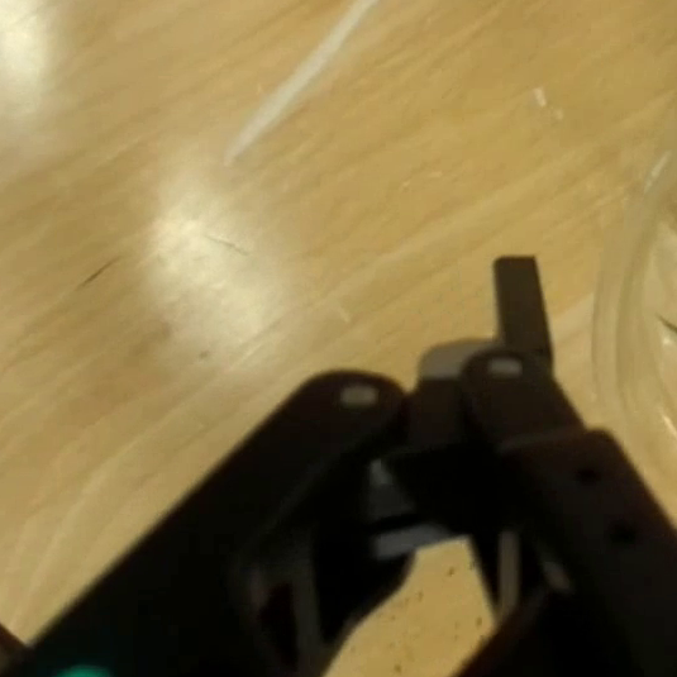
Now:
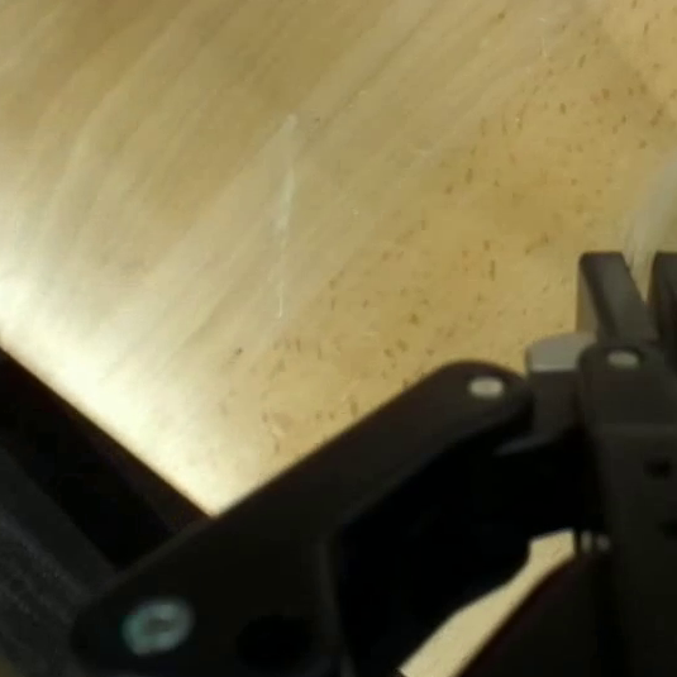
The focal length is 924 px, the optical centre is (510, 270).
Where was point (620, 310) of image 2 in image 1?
on the gripper
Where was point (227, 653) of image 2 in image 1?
on the gripper
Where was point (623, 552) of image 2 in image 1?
on the gripper
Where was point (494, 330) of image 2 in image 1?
out of view
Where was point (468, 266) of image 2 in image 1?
[459, 635]
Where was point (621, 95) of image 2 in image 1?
hidden
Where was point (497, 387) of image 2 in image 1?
on the gripper
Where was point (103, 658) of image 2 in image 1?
on the gripper
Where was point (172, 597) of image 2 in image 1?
on the gripper
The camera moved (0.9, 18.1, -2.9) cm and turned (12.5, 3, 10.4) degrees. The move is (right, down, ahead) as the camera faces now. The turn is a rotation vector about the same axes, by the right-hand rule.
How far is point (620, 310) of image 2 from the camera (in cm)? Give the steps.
Match in image 1: it moves with the camera, so can't triangulate
Estimated depth ≈ 15.4 cm
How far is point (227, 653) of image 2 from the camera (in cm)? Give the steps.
Match in image 1: it moves with the camera, so can't triangulate
Estimated depth ≈ 8.0 cm
